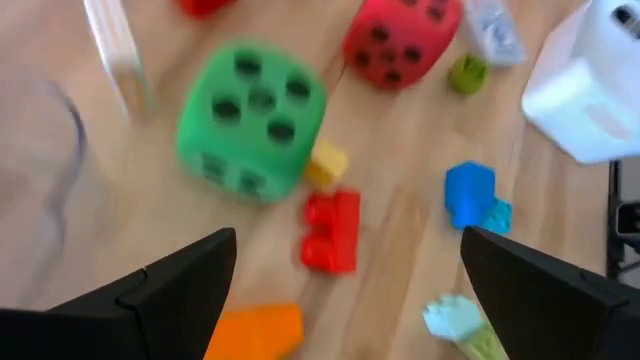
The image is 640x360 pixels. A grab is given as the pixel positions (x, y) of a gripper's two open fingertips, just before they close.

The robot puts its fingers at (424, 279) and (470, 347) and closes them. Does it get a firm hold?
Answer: Yes

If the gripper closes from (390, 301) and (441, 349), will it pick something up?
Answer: No

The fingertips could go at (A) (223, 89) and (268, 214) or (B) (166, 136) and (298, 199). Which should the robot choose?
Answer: B

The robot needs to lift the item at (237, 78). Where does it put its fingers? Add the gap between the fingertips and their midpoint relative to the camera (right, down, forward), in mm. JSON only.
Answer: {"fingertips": [[175, 124], [309, 172]], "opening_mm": 90, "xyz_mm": [-51, -22, 211]}

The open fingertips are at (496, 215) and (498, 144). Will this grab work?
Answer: No

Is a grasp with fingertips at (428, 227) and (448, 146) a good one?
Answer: No

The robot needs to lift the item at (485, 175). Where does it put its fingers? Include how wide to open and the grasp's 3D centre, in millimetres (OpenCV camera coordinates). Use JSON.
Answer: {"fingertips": [[458, 158], [489, 244]], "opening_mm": 88, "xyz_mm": [148, 17, 316]}

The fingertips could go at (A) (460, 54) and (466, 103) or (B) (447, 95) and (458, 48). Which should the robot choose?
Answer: B

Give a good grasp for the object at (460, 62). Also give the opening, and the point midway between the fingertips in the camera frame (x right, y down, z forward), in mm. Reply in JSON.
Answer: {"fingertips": [[446, 57], [481, 100]], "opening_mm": 62, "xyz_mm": [158, -117, 360]}

